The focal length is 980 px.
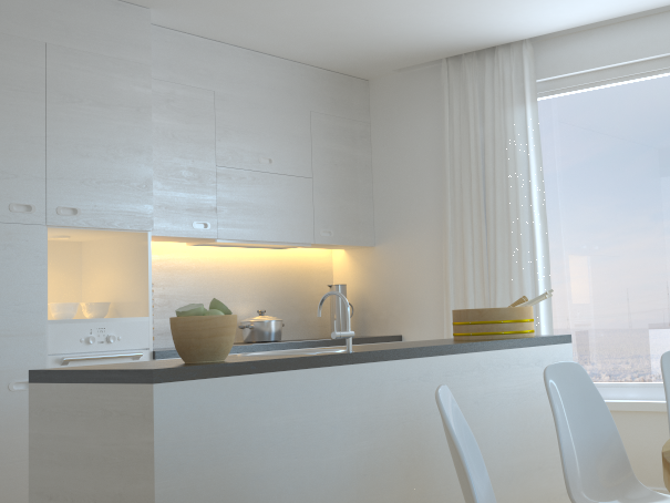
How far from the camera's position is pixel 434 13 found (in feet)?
17.3

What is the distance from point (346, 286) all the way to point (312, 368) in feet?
11.2

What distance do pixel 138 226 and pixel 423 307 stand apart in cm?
214

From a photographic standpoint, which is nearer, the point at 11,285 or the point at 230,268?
the point at 11,285

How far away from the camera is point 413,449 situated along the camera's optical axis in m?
3.57

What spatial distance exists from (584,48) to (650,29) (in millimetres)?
420

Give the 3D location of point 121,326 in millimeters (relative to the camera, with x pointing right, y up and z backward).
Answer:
(-1028, -359, -4872)

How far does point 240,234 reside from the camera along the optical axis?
18.9 feet

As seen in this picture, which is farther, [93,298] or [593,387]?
[93,298]

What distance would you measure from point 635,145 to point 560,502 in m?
2.21

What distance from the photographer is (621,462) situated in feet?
10.1

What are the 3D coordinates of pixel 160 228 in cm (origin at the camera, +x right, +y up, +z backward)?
(-93, 12, -532)

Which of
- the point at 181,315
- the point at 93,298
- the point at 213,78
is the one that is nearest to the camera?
the point at 181,315

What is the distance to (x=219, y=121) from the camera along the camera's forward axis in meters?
5.69

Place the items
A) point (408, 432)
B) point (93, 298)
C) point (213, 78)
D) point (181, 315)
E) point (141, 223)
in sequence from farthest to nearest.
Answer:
point (213, 78)
point (93, 298)
point (141, 223)
point (408, 432)
point (181, 315)

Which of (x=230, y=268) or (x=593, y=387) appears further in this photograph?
(x=230, y=268)

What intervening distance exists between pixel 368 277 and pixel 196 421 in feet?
12.9

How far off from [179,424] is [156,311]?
3.03 m

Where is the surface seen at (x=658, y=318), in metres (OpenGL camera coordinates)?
(1.81, -0.38, -5.39)

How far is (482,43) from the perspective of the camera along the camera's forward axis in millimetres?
5885

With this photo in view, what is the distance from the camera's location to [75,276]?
17.6ft

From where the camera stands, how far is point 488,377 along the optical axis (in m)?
3.97

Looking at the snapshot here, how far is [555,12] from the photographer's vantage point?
5294 millimetres
